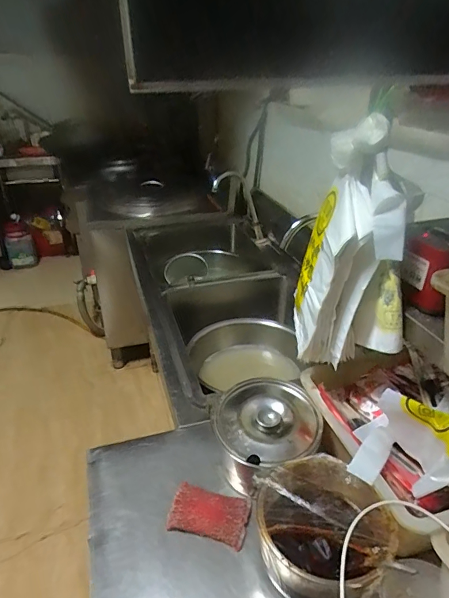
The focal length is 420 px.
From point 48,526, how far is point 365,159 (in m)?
1.497

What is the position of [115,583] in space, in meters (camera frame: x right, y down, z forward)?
(-0.147, 0.385, 0.569)

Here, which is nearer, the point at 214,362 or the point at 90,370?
the point at 214,362

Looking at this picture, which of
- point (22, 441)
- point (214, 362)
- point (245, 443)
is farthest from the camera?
point (22, 441)

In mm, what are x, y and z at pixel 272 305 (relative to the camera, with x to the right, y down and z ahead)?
(163, 22, 1425)

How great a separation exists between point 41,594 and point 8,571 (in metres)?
0.129

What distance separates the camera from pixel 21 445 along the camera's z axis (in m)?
1.759

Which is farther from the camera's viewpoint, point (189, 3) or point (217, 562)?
point (217, 562)

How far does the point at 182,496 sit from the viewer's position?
66.6 centimetres

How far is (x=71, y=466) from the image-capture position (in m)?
1.653

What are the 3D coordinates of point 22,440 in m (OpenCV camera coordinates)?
(-0.856, 0.598, 1.782)

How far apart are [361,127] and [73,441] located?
65.38 inches

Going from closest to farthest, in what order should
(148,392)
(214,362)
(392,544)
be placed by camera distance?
1. (392,544)
2. (214,362)
3. (148,392)

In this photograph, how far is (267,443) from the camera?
668 mm

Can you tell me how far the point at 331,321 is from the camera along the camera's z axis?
0.657m

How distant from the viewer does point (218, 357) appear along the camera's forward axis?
4.415 feet

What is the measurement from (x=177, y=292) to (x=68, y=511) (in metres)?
0.867

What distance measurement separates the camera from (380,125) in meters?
0.570

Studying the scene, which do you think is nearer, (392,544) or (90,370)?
(392,544)

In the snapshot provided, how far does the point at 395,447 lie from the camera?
0.639m

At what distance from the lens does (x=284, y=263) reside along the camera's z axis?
1336 millimetres

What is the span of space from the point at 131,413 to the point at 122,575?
150.5 centimetres

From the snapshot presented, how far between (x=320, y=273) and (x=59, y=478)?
4.647 feet
